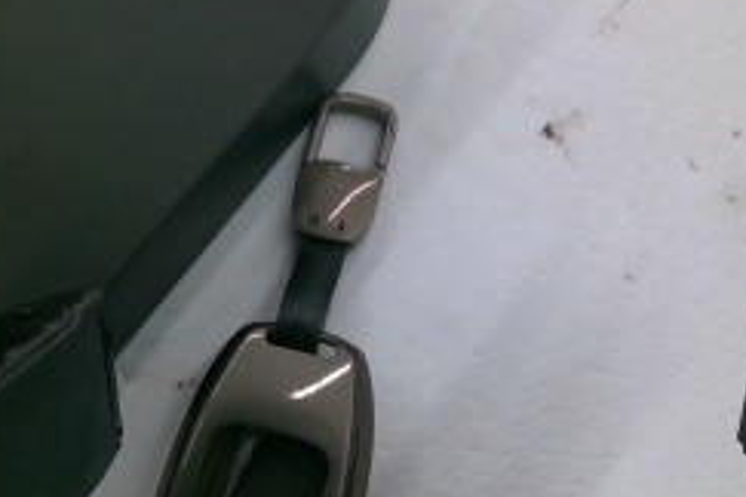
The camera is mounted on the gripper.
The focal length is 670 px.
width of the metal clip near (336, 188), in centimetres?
around 2.0 cm

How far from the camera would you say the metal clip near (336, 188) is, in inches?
around 6.4 in

